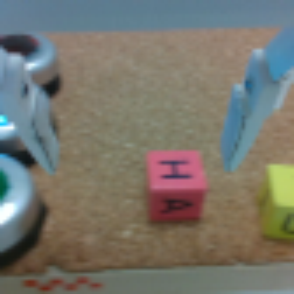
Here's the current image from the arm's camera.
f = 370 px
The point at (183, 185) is 1.3 in above the tabletop.
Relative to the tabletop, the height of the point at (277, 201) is 1.3 in.
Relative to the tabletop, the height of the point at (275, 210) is 1.1 in.
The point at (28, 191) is 1.3 in above the tabletop.
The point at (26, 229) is 0.8 in above the tabletop.
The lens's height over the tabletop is 8.5 in.
